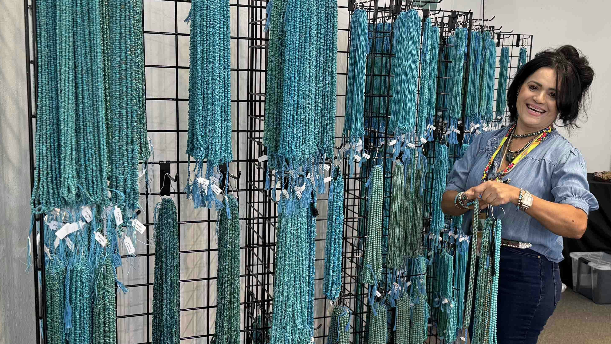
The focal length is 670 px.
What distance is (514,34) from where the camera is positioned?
18.0 feet

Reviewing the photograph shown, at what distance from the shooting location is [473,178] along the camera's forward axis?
2587 mm

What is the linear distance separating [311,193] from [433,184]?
1319mm

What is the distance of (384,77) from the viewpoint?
287 centimetres

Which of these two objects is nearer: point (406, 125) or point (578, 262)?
point (406, 125)

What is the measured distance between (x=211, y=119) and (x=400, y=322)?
65.6 inches

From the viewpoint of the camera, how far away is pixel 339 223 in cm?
229

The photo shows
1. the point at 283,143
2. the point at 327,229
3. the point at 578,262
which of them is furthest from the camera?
the point at 578,262

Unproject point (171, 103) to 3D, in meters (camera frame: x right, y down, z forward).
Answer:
(-0.47, -0.24, 2.40)

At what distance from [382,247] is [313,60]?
1.25 m

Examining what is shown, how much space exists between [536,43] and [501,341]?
5.39 meters

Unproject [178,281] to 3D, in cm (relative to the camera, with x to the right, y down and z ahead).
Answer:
(-38, 33, 200)

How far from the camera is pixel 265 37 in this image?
245cm

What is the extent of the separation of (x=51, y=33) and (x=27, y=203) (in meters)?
0.56

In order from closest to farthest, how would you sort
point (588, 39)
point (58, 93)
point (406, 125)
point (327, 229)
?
point (58, 93), point (327, 229), point (406, 125), point (588, 39)

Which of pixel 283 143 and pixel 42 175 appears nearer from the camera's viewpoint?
pixel 42 175

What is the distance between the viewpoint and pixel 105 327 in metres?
1.63

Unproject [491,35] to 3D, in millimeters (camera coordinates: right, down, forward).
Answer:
(994, -727, 3594)

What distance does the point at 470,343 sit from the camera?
2.49 meters

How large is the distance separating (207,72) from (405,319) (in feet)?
5.73

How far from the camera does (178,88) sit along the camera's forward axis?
226 centimetres

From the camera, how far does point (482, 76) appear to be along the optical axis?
3555mm

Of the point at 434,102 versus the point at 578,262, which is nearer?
the point at 434,102
